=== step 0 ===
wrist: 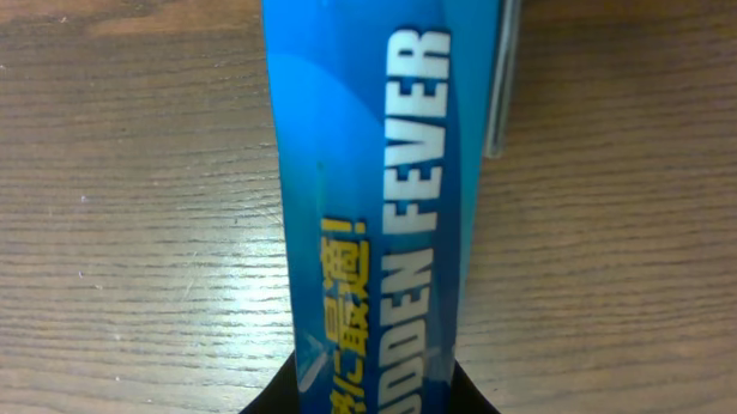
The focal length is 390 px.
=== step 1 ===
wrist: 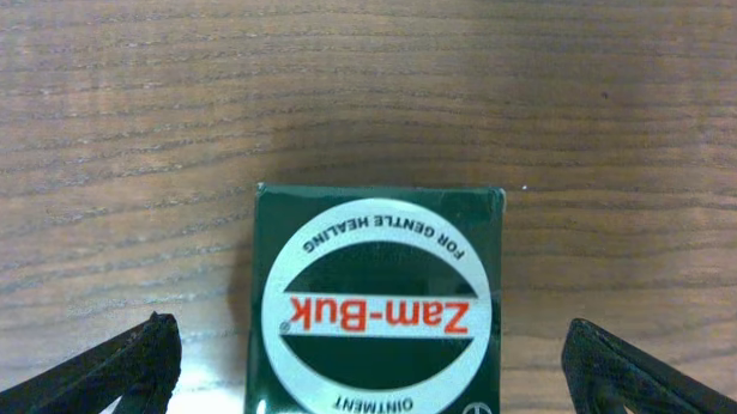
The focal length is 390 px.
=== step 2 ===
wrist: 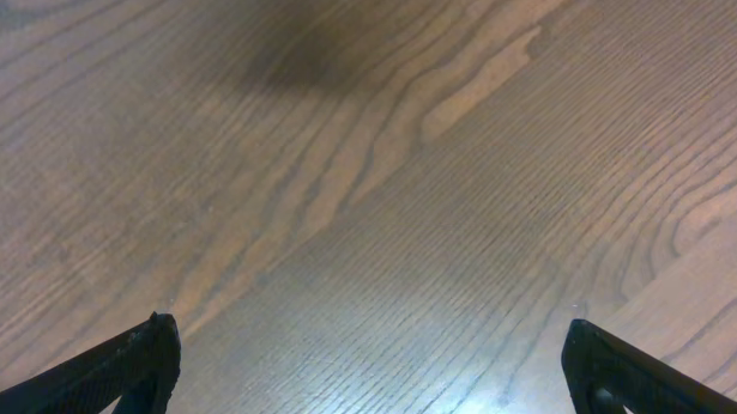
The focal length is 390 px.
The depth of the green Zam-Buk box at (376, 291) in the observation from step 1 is 0.094 m.
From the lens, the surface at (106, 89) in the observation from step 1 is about 0.120 m away.
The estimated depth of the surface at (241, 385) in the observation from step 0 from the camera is 0.176 m.
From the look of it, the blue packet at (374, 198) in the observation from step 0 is 0.049 m from the camera.
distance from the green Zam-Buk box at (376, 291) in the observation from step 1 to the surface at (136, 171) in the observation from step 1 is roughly 0.084 m
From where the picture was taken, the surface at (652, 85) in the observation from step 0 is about 0.126 m away.
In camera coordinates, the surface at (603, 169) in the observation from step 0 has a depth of 0.135 m.
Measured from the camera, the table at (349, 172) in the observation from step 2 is 0.280 m away.
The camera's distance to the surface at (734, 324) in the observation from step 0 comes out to 0.144 m.
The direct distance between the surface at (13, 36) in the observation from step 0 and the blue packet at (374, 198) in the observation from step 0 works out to 0.175 m.
